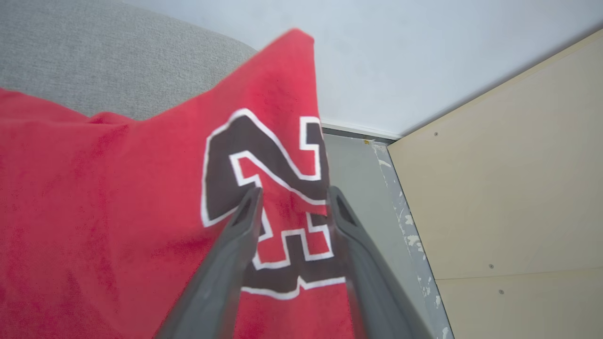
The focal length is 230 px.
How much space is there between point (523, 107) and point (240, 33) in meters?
0.66

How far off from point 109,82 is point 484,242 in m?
0.77

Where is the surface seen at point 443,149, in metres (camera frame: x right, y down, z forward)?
(0.431, -0.115, 0.701)

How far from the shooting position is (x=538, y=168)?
49.3cm

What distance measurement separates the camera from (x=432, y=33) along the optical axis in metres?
0.47

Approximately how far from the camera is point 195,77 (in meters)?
0.23

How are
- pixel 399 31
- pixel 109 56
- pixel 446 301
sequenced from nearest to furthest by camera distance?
pixel 109 56 < pixel 399 31 < pixel 446 301

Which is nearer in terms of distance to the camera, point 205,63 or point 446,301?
point 205,63

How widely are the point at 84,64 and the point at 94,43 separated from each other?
0.087ft

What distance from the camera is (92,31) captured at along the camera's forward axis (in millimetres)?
182

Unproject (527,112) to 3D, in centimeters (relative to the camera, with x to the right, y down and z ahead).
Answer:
(53.5, -17.6, 52.6)

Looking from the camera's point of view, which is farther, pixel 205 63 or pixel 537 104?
pixel 537 104

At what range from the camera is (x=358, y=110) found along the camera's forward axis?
2.245 feet

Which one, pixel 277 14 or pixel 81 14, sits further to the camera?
pixel 277 14

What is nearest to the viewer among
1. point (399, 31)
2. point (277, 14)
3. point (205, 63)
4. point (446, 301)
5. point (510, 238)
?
point (205, 63)

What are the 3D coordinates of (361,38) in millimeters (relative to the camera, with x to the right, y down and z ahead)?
(121, -303, 468)

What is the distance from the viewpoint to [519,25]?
1.555 ft

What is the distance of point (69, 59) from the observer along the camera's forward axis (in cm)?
16.2

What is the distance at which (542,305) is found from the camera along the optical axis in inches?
18.25

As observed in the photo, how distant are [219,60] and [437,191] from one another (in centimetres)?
68.2

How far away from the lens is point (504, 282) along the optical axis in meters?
0.54

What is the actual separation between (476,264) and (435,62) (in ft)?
1.71

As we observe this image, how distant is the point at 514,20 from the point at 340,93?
0.39 m
